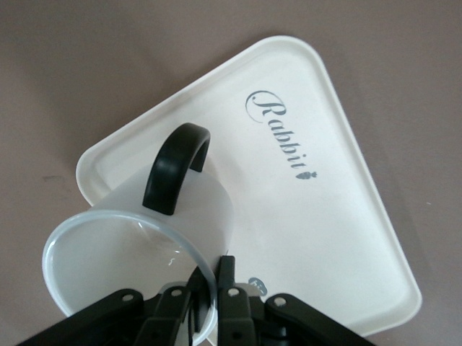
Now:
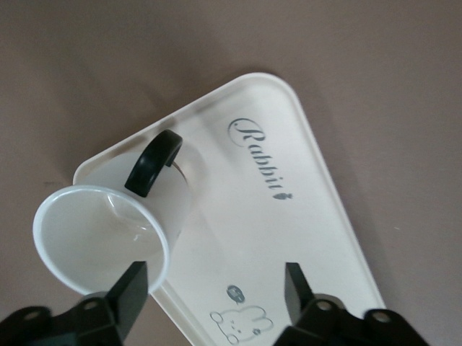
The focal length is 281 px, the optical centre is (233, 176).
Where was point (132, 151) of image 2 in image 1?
[141, 135]
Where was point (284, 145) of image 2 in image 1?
[307, 118]
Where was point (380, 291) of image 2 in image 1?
[412, 273]
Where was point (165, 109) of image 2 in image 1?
[174, 86]
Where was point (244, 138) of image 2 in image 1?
[263, 112]
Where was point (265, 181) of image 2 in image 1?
[287, 160]
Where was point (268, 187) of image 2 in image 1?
[290, 167]
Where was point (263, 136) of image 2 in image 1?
[284, 109]
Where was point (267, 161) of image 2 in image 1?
[289, 138]
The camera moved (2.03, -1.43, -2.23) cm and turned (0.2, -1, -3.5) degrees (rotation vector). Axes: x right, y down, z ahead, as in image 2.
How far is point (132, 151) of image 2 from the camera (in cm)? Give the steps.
Match in image 1: (141, 135)
Lens distortion: small
Corrected for the turn = (141, 135) rotated by (-0.2, 1, 3.5) degrees = (149, 131)
Shift in y = 131 - 151 = -20 px
Pixels from centre = 131 - 176 = -45 px
Depth = (focal length · move down - pixels from centre · move ahead) / shift = (281 · (-1.43) - (-45) · (-2.23)) / (-20) = (-401.83 - 100.35) / (-20) = -502.18 / (-20) = 25.1 cm
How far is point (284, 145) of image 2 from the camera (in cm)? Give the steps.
Match in image 1: (307, 118)
Lens distortion: small
Corrected for the turn = (307, 118) rotated by (-0.2, 1, 3.5) degrees = (316, 124)
Shift in x = 316 - 284 = 32 px
Pixels from centre = 316 - 233 = 83 px
Depth = (focal length · move right - pixels from centre · move ahead) / shift = (281 · 2.03 - 83 · (-2.23)) / 32 = (570.43 - (-185.09)) / 32 = 755.52 / 32 = 23.6 cm
